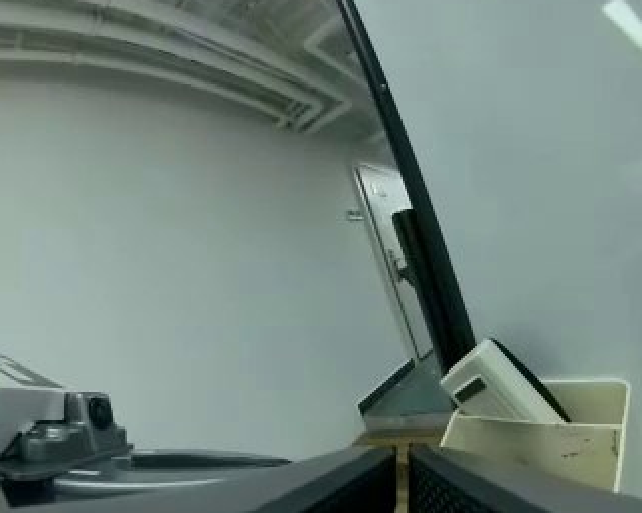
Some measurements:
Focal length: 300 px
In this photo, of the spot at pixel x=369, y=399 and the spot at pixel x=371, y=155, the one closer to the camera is the spot at pixel x=369, y=399.
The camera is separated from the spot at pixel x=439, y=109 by 22.0 cm.
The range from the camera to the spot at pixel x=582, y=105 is 13.3 cm.
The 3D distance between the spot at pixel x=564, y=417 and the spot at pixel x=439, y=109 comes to 24.9 cm.
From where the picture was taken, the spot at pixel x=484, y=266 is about 20.7 cm away.
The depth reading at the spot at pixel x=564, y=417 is 14.0 cm.
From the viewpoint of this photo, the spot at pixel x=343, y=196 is 265.2 cm away.
